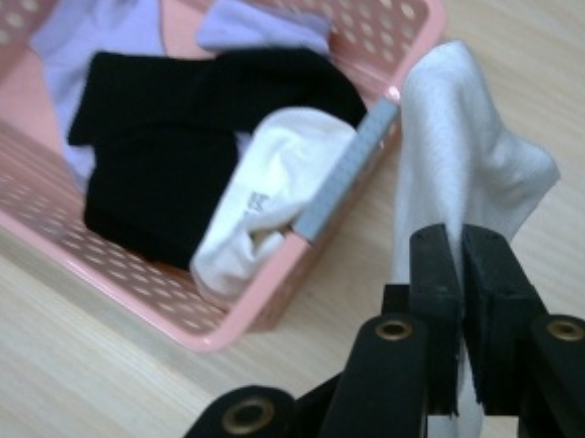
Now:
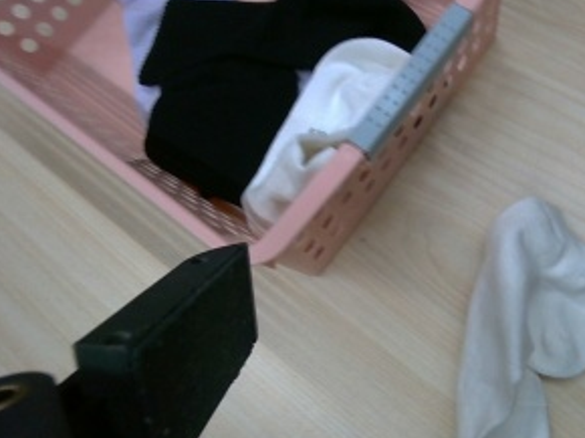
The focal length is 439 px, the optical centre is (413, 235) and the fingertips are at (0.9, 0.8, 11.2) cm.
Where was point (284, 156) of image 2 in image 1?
[233, 241]
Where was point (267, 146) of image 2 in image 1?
[211, 212]
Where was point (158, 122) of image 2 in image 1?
[97, 192]
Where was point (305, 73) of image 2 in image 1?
[244, 136]
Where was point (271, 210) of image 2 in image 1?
[223, 285]
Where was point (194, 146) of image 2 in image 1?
[137, 216]
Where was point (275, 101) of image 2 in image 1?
[216, 166]
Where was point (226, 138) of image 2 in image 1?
[169, 206]
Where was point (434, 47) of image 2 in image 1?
[372, 130]
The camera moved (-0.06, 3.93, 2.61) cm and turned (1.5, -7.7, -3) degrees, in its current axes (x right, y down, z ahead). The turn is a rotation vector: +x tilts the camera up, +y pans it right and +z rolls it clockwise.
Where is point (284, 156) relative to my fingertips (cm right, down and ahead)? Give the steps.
In image 1: (233, 241)
Lens distortion: small
Corrected for the turn = (233, 241) rotated by (-1.5, 7.7, 3) degrees = (298, 244)
Parallax in y = 244 - 156 = 88 px
Pixels from centre = 244 - 235 = 9 px
Depth = (focal length · move down - pixels from centre · move ahead) / parallax = (439 · 3.93 - 9 · 2.61) / 88 = (1725.27 - 23.49) / 88 = 1701.78 / 88 = 19.3 cm
Right of the camera = (x - centre x) · depth / focal length = (284 - 413) · 19.3 / 439 = -5.7 cm
Down from the camera = (y - centre y) · depth / focal length = (156 - 235) · 19.3 / 439 = -3.5 cm
From the fingertips = (right, down, depth) - fingertips = (-5.7, -3.5, 19.3) - (0.9, 0.8, 11.2) = (-6.6, -4.3, 8.1) cm
If I closed now, would that point be between the fingertips? no
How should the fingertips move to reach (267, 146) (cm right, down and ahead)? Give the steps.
In image 1: (211, 212)
Lens distortion: small
Corrected for the turn = (211, 212) rotated by (-1.5, 7.7, 3) degrees = (280, 216)
Parallax in y = 216 - 146 = 70 px
Pixels from centre = 216 - 235 = -19 px
Depth = (focal length · move down - pixels from centre · move ahead) / parallax = (439 · 3.93 - (-19) · 2.61) / 70 = (1725.27 - (-49.59)) / 70 = 1774.86 / 70 = 25.4 cm
Right of the camera = (x - centre x) · depth / focal length = (267 - 413) · 25.4 / 439 = -8.4 cm
Down from the camera = (y - centre y) · depth / focal length = (146 - 235) · 25.4 / 439 = -5.1 cm
From the fingertips = (right, down, depth) - fingertips = (-8.4, -5.1, 25.4) - (0.9, 0.8, 11.2) = (-9.3, -5.9, 14.2) cm
If I closed now, would that point be between the fingertips? no
